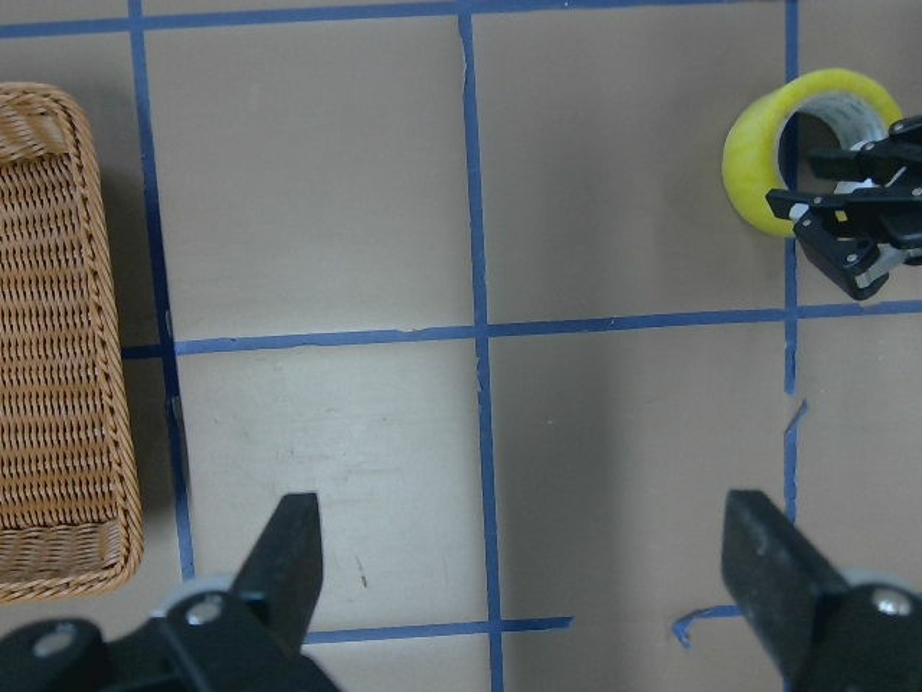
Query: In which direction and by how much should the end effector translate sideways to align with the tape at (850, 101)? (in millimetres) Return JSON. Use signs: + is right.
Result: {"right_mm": 242}
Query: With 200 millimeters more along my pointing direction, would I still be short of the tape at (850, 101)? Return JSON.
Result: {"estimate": true}
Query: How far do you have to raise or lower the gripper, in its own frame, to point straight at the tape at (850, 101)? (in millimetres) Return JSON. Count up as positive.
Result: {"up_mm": 139}
